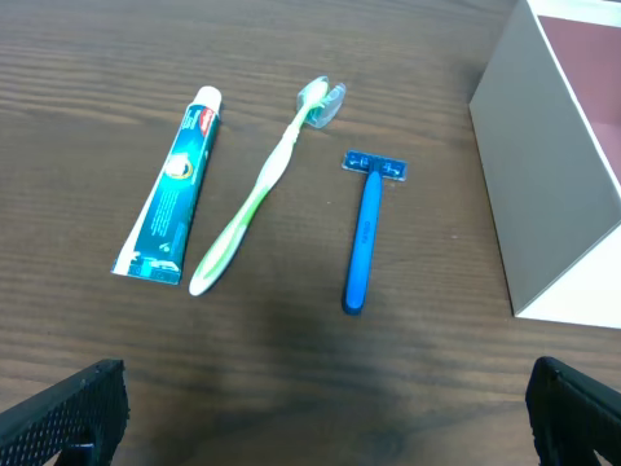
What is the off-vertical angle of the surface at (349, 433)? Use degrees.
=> 90
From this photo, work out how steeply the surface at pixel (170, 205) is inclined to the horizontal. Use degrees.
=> 7
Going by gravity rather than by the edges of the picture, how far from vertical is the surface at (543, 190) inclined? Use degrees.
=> 2
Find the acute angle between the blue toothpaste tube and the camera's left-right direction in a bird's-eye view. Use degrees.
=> 79
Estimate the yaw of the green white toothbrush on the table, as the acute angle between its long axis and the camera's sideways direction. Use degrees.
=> 65
